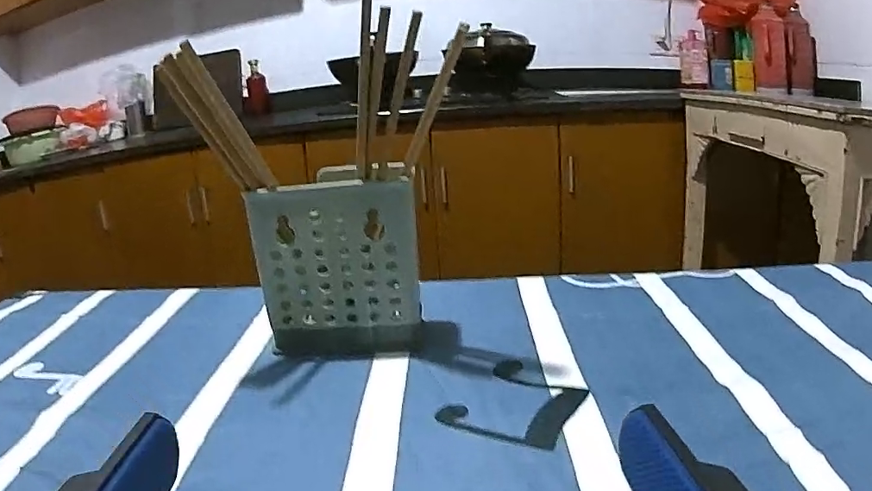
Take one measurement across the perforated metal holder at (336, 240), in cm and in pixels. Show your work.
Real size: about 12.8 cm
Opposite edges: (258, 270), (417, 254)
Size in the image = sqrt((417 - 258)^2 + (270 - 254)^2) = 160 px
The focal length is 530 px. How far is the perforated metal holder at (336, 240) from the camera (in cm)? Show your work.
Depth = focal length * real size / size in the image = 530 * 12.8 / 160 = 42.4 cm
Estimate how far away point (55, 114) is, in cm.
201.3
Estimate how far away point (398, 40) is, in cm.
197.7
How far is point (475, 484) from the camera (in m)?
0.28
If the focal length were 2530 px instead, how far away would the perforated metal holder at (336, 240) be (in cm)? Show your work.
Depth = focal length * real size / size in the image = 2530 * 12.8 / 160 = 202.4 cm
